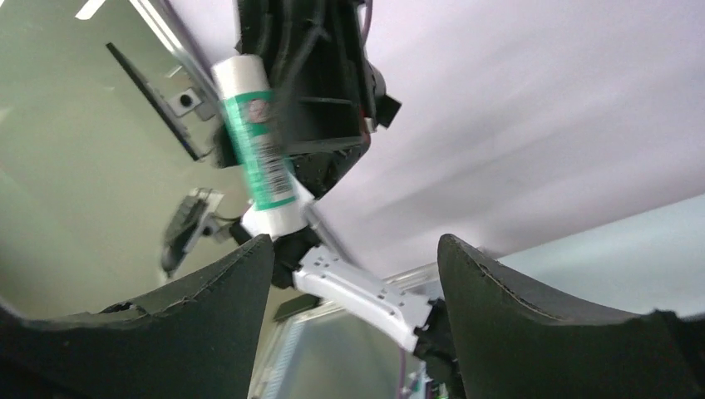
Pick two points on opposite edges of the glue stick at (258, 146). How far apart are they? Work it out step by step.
True size: about 7.3 cm
Opposite edges: (234, 56), (282, 235)
Size in the image = sqrt((282 - 234)^2 + (235 - 56)^2) = 185 px
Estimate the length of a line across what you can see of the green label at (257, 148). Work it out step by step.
True size: about 4.6 cm
Opposite edges: (245, 94), (272, 208)
Size in the image = sqrt((272 - 245)^2 + (208 - 94)^2) = 117 px
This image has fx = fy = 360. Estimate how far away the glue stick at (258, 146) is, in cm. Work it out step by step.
Depth = focal length * true size / size in the image = 360 * 7.3 / 185 = 14.2 cm
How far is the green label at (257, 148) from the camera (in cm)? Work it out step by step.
Depth = focal length * true size / size in the image = 360 * 4.6 / 117 = 14.2 cm
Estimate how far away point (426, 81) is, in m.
0.614
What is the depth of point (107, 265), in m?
1.251
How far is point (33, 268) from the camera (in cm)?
133.9
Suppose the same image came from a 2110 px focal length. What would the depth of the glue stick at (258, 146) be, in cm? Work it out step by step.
Depth = focal length * true size / size in the image = 2110 * 7.3 / 185 = 83.3 cm
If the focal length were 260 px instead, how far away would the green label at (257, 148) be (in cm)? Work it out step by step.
Depth = focal length * true size / size in the image = 260 * 4.6 / 117 = 10.2 cm
